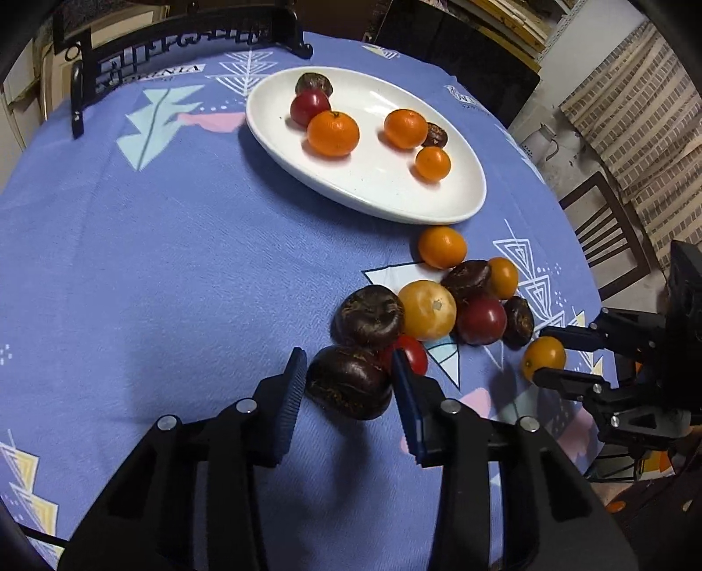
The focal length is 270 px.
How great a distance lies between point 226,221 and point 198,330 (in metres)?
0.079

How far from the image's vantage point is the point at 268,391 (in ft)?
0.287

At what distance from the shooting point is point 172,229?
0.515ft

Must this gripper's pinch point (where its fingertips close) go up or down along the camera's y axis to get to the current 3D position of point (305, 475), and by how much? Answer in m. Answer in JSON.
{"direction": "down", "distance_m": 0.071}

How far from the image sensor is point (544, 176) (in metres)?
1.143

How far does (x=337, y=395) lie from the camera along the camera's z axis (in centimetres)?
12.2

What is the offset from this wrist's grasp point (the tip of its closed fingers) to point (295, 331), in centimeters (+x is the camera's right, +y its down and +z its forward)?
(-3.1, -0.9, 2.9)

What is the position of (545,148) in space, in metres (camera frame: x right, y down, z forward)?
(1.037, -0.736, 0.985)

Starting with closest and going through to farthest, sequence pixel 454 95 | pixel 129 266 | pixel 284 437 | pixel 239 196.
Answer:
1. pixel 284 437
2. pixel 129 266
3. pixel 239 196
4. pixel 454 95

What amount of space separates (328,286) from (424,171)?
0.151 meters

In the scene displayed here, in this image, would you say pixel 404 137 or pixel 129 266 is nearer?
pixel 129 266

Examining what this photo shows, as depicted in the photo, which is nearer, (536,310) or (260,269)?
(260,269)

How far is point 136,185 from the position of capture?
0.521ft

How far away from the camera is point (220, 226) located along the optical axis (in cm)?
17.0

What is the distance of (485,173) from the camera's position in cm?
31.6

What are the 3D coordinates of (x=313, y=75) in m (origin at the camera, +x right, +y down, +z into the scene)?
(-0.038, -0.238, 0.231)

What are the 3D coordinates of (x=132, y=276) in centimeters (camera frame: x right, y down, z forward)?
(-14.1, -0.8, 13.6)

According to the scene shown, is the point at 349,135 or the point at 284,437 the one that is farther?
the point at 349,135

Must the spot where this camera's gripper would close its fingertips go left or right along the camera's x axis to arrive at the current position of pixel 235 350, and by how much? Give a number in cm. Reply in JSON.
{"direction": "left", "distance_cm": 6.4}

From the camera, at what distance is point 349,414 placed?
0.123 metres

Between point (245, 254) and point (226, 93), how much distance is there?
0.752 feet

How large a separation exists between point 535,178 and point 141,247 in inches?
22.34

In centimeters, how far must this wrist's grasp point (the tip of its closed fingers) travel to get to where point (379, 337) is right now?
2.4

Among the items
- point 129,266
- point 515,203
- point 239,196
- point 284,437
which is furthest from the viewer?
point 515,203

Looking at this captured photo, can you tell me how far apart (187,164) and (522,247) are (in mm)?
365

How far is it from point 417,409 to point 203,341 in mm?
122

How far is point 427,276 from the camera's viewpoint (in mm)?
209
